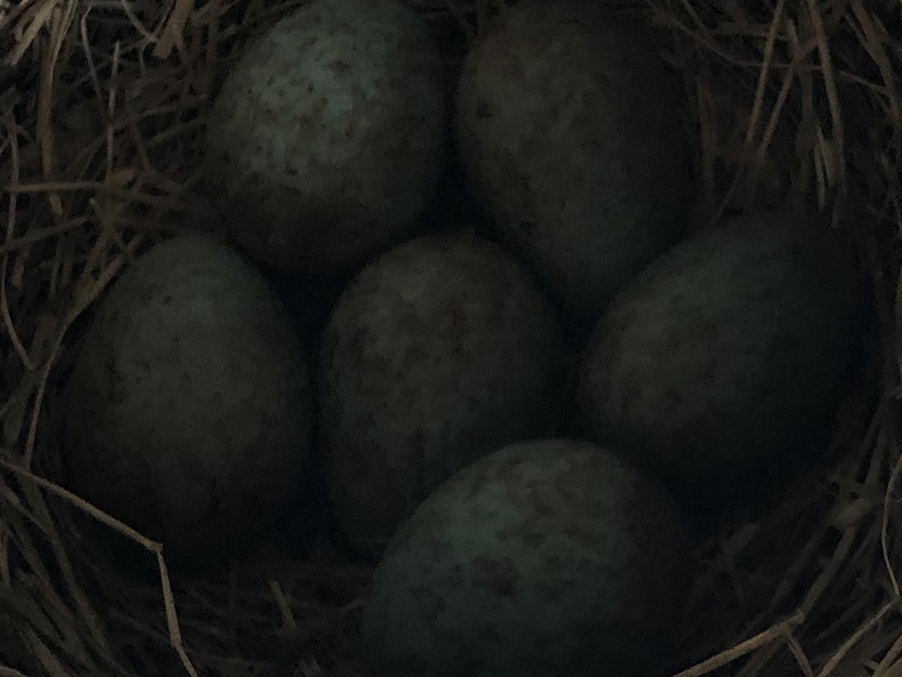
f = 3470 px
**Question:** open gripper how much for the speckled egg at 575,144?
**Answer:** 1.9 centimetres

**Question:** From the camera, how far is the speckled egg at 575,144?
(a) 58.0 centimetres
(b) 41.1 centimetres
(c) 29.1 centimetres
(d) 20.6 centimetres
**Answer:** (c) 29.1 centimetres

